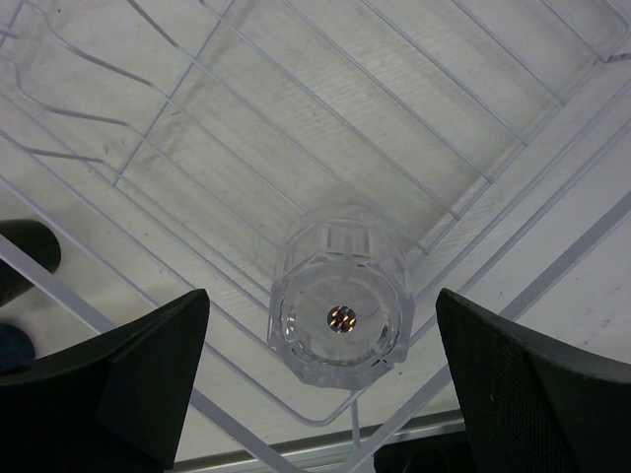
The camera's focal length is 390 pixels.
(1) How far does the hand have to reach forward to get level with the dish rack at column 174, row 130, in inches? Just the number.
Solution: 6.0
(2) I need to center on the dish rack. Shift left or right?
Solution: left
